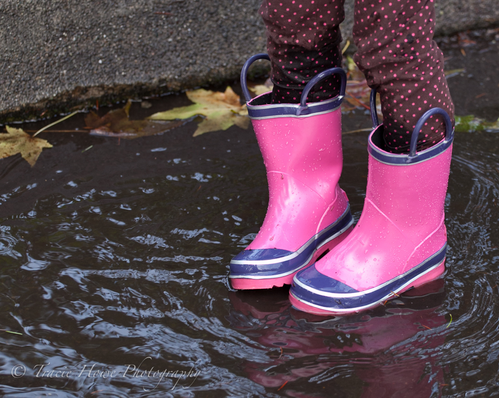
Operator: which is nearer, point (329, 208) or the brown leaf at (126, 125)
Robot: point (329, 208)
Operator: which is nearer, point (269, 116) or the fallen maple leaf at (210, 110)
Robot: point (269, 116)
Operator: which is nearer, the boot pull handle at (422, 124) or the pink rain boot at (295, 185)
Robot: the boot pull handle
Operator: Work out how far point (238, 233) is from the camera's viewpoint. Give it in inches.
Robot: 30.5 in
